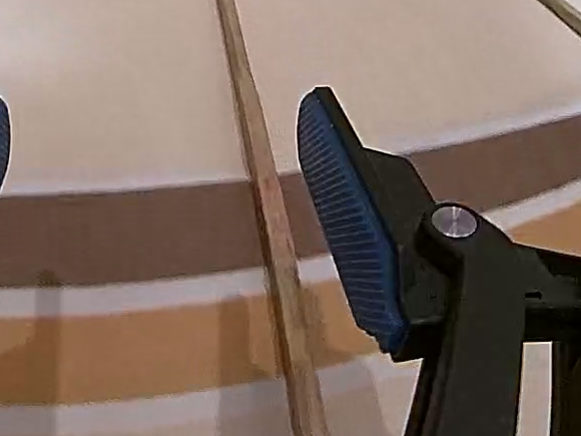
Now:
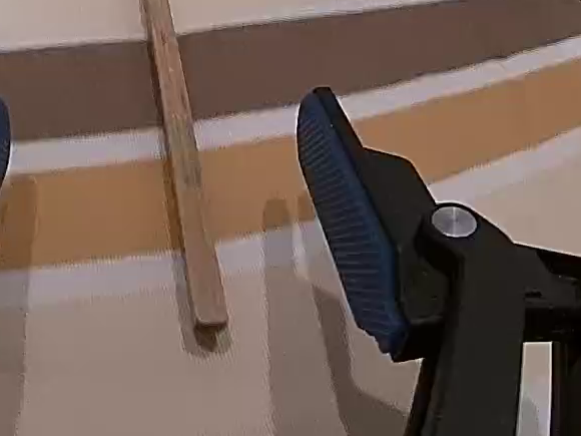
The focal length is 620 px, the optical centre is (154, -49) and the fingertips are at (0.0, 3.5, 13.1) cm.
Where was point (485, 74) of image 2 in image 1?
[541, 205]
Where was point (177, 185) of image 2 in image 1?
[283, 322]
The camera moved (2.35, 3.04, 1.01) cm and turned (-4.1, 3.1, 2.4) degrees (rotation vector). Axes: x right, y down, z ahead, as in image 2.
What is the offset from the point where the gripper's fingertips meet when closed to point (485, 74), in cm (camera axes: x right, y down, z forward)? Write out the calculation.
Match in image 1: (541, 205)
Lens distortion: too large to triangulate
Depth by eye ≈ 17.0 cm
Right of the camera ≈ 10.3 cm
Down from the camera ≈ 3.8 cm
Offset = (right, down, depth) - fingertips = (10.3, 3.8, 17.0) - (0.0, 3.5, 13.1) = (10.3, 0.3, 3.9) cm
Between the fingers? no
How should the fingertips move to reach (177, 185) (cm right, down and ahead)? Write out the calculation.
Match in image 1: (283, 322)
Lens distortion: too large to triangulate
Depth by eye ≈ 13.0 cm
Right of the camera ≈ 0.5 cm
Down from the camera ≈ 5.2 cm
Offset = (right, down, depth) - fingertips = (0.5, 5.2, 13.0) - (0.0, 3.5, 13.1) = (0.5, 1.7, -0.1) cm
Between the fingers? maybe
